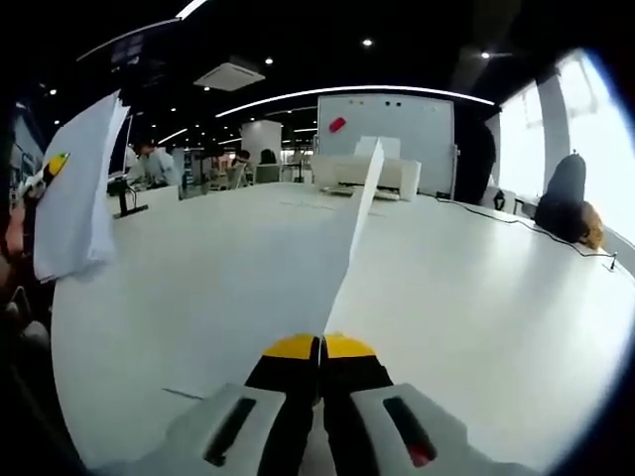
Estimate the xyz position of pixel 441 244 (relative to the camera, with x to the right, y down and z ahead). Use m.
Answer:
(0.192, 0.006, 0.286)

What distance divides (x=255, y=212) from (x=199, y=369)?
395mm

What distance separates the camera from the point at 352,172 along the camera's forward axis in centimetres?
75.6

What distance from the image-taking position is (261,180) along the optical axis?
2884 millimetres

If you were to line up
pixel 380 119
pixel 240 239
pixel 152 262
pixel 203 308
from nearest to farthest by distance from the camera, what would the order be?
pixel 203 308
pixel 152 262
pixel 240 239
pixel 380 119

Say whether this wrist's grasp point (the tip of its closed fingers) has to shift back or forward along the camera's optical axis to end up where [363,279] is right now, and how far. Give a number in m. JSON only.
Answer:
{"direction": "forward", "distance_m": 0.067}

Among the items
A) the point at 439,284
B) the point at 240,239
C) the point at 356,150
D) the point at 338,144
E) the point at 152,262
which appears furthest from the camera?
the point at 338,144

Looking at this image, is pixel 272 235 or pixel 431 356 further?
pixel 272 235

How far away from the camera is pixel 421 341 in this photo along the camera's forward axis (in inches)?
4.49

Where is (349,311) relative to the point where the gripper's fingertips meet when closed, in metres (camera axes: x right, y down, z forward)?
(0.012, -0.002, 0.021)

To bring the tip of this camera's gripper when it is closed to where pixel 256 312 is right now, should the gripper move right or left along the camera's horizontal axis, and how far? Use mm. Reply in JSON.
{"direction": "left", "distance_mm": 57}

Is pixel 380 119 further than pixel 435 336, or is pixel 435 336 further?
pixel 380 119

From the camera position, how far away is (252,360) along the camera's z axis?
0.102m

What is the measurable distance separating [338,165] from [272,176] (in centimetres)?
235.0

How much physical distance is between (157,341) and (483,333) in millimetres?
234

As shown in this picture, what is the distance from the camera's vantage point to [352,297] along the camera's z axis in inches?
6.54

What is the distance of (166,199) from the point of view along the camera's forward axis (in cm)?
169.3

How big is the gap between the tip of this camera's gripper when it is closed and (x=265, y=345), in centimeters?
4.7

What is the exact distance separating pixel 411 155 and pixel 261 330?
1.252m

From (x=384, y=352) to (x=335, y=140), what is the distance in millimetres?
1332

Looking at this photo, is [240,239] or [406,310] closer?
[406,310]

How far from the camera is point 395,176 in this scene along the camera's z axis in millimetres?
689

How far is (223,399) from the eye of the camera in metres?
0.049

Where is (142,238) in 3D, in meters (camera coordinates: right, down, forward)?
(-0.325, -0.004, 0.285)

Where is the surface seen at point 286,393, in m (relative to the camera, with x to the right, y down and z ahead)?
(-0.011, 0.055, 0.060)

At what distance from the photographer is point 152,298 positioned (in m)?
0.140

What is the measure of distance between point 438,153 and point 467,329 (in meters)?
1.209
